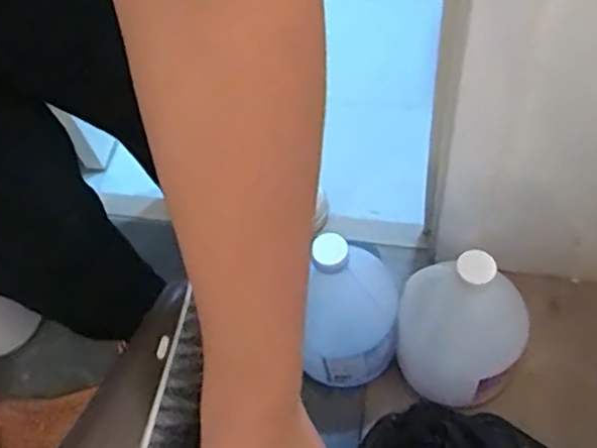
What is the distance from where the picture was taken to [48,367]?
3.119 feet

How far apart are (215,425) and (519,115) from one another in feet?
1.677

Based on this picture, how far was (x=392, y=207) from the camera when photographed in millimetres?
936

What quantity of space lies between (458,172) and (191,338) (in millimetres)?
481

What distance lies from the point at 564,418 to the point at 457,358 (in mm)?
219

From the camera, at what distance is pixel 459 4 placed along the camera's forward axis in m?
0.580

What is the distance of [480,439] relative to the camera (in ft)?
2.260

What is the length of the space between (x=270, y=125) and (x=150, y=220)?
2.826ft

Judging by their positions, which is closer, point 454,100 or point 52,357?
point 454,100

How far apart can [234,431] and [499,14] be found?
454 mm

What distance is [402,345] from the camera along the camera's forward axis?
79.3 cm

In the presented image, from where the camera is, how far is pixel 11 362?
3.142ft

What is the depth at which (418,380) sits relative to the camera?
0.802 m

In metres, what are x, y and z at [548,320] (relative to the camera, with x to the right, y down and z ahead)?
(0.353, 0.137, 0.895)

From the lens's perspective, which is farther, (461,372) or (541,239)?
(541,239)

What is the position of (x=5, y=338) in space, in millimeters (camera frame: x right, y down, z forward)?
(-437, 171, 904)

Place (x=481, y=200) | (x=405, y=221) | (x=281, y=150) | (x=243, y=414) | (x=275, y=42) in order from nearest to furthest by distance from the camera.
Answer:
(x=275, y=42)
(x=281, y=150)
(x=243, y=414)
(x=481, y=200)
(x=405, y=221)

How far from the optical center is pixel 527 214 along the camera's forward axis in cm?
79.9

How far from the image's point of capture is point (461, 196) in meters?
0.783

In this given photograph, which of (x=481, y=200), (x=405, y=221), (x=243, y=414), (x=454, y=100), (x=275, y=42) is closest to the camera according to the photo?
(x=275, y=42)

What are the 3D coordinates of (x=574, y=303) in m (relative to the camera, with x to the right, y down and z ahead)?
(0.389, 0.112, 0.894)

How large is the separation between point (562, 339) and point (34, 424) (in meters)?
0.745

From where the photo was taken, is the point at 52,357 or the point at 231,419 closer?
the point at 231,419
